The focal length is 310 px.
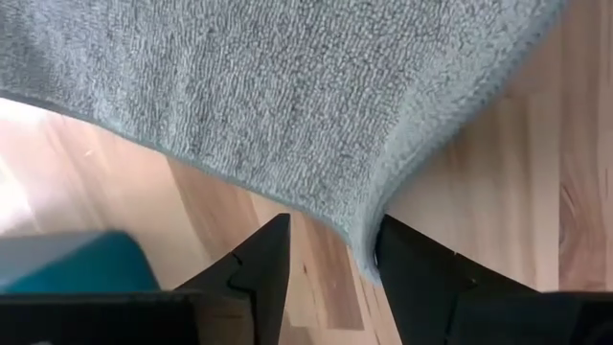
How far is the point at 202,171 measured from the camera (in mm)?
165

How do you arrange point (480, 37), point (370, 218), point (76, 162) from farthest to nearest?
point (76, 162) > point (370, 218) > point (480, 37)

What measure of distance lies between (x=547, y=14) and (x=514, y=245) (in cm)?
9.2

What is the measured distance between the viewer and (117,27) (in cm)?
14.2

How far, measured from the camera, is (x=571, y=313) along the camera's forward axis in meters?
0.036

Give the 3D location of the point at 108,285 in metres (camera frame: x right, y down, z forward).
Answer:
(-0.112, 0.061, 0.171)

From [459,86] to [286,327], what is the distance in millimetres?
162

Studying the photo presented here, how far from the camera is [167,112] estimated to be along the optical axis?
0.149 m

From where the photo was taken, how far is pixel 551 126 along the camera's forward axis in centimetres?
11.4

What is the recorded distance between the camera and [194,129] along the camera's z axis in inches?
5.82

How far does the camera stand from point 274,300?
77 millimetres

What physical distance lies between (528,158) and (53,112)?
247 millimetres

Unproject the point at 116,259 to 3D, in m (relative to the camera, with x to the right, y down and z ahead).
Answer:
(-0.113, 0.049, 0.180)

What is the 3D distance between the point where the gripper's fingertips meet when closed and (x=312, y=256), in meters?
0.062

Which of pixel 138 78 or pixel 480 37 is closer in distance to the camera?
pixel 480 37

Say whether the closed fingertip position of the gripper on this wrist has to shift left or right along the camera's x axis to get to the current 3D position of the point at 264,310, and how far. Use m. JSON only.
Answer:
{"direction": "left", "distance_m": 0.020}

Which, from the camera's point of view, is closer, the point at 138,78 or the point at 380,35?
the point at 380,35

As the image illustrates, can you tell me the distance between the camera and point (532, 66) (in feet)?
0.356

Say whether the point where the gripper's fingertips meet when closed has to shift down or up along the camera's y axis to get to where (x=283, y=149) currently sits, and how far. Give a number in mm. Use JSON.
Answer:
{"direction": "up", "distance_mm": 31}

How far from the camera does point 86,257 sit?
0.549 feet

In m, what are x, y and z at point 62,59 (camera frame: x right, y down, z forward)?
(-0.126, -0.059, 0.157)

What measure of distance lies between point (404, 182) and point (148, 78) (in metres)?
0.127

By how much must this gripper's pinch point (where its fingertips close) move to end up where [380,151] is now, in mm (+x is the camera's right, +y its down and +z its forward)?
(20, -29, 19)

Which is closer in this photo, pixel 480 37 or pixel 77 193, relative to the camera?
pixel 480 37

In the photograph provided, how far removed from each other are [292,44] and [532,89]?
9.1 cm

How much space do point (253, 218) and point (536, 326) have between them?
140mm

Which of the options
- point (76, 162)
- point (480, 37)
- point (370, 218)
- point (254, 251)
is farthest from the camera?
point (76, 162)
